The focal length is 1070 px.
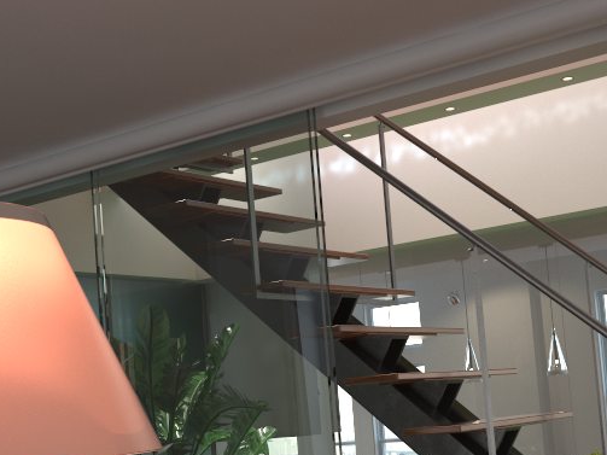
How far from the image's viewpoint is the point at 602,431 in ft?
11.5

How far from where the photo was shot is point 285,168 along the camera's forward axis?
3.15 metres

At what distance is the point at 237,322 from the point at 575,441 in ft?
8.30

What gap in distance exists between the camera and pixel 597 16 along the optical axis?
2.48 metres

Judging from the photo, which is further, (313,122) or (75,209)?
(75,209)

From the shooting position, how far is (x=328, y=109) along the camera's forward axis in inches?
124

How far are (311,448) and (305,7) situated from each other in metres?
1.22

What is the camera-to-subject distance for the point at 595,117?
16.5 feet

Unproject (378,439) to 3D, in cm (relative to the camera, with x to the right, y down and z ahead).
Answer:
(41, 117, 581)

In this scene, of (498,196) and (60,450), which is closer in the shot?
(60,450)

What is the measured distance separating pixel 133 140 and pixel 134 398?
246 cm

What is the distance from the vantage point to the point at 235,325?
321cm

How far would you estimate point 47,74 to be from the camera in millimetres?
2873

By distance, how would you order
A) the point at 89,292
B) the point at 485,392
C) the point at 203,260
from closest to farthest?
the point at 485,392 → the point at 203,260 → the point at 89,292

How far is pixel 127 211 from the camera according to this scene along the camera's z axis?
355 centimetres

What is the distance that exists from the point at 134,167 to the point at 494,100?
183 centimetres

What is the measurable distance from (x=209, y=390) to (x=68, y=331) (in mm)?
2337

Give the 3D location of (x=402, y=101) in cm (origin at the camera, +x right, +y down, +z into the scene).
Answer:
(28, -35, 304)

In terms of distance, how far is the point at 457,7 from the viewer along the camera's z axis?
8.43 feet

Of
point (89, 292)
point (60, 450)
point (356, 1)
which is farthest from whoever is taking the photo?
point (89, 292)

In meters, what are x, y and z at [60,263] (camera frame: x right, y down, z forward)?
(-0.22, 0.03, 1.02)

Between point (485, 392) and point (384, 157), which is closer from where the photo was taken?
point (485, 392)

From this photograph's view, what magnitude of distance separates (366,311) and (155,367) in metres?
2.65
